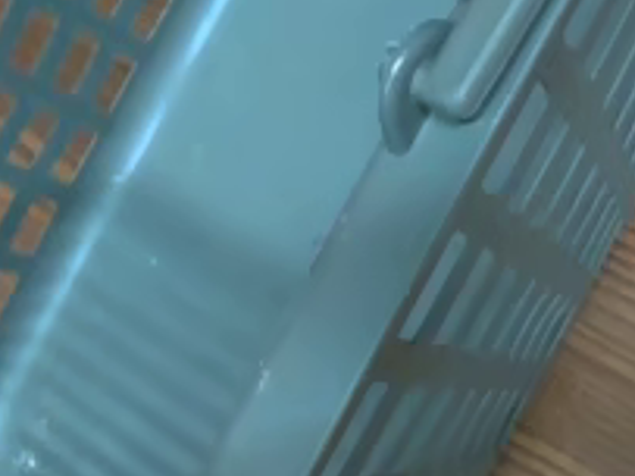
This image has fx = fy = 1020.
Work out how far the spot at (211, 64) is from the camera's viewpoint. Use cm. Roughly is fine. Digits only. 49
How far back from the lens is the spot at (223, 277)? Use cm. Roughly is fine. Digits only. 47
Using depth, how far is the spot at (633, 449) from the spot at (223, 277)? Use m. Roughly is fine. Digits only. 0.20
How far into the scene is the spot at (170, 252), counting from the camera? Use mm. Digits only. 484
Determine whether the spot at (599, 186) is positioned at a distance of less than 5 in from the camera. Nope
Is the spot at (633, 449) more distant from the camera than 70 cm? Nope
